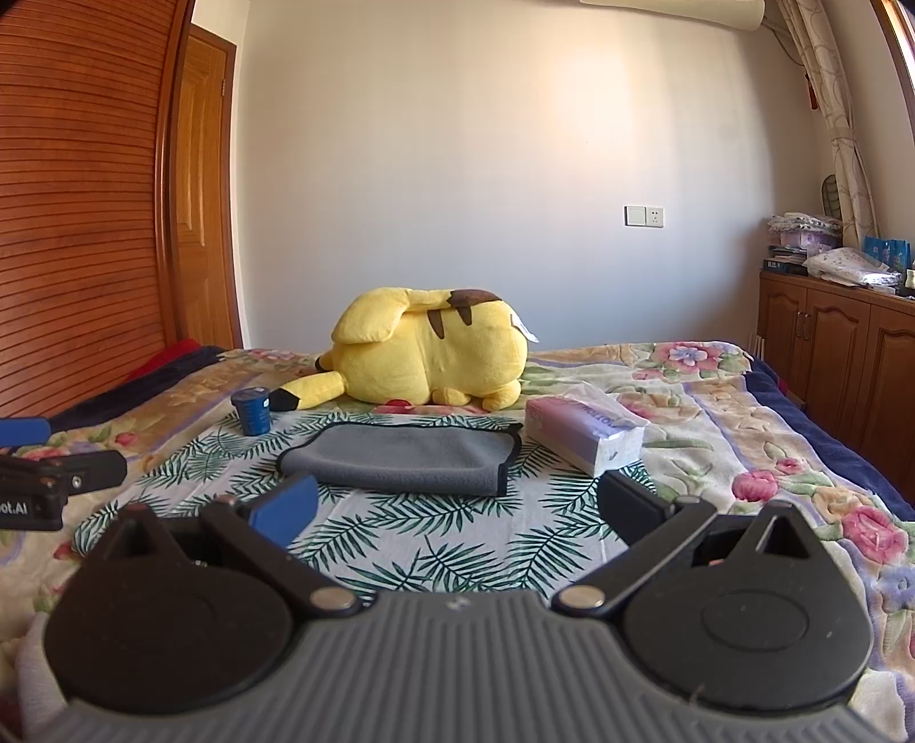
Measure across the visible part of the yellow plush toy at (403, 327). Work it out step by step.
True span ≈ 21.1 cm
Edge pixels: (403, 288), (403, 399)
Span in the image = 399 - 288 = 111 px
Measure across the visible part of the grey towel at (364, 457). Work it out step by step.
True span ≈ 28.7 cm
Edge pixels: (280, 456), (511, 461)
Span in the image = √((511 - 280)² + (461 - 456)²) = 231 px
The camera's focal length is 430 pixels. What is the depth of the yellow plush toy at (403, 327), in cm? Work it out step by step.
Depth = focal length × true span / span in the image = 430 × 21.1 / 111 = 81.7 cm
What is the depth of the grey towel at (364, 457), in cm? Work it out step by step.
Depth = focal length × true span / span in the image = 430 × 28.7 / 231 = 53.4 cm
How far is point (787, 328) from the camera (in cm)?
129.3
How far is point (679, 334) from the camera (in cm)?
163.6
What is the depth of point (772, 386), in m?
0.76
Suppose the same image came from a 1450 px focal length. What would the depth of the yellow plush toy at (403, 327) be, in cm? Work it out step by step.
Depth = focal length × true span / span in the image = 1450 × 21.1 / 111 = 275.6 cm
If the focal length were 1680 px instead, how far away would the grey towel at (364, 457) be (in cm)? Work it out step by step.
Depth = focal length × true span / span in the image = 1680 × 28.7 / 231 = 208.7 cm
